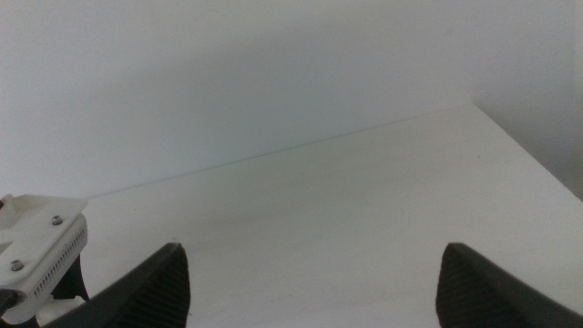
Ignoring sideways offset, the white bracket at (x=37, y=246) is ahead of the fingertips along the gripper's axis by 13.8 centimeters.
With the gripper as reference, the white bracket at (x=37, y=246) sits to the left.
